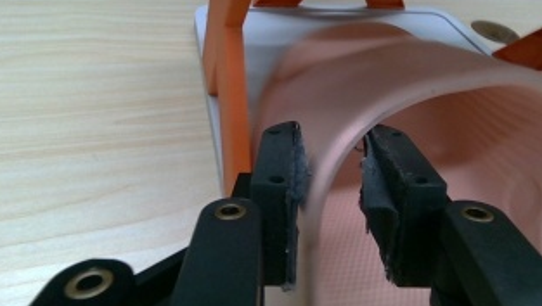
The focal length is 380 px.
Input: Depth-wise, pixel column 532, row 222 or pixel column 487, row 213: which comes first? Tell me briefly.
Output: pixel column 487, row 213
Input: How far is pixel column 322, row 16 from where the picture was taken? Tell me briefly.
Output: Around 31.7cm.
Input: What's the 3D distance pixel column 322, row 16 to pixel column 0, row 51? Tell me briefly.
Output: Approximately 23.6cm.
